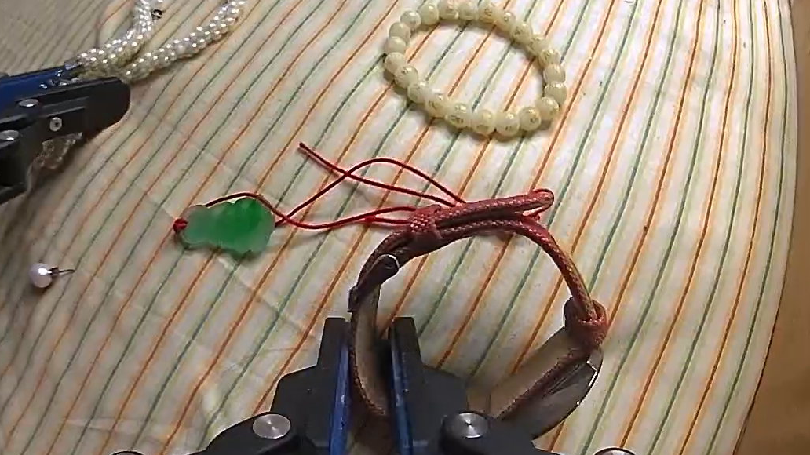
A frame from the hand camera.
[request] Would cropping away the left half of the photo leave the green pendant in it?
[reply] no
[request] Would the green pendant survive a crop that discards the left half of the image?
[reply] no
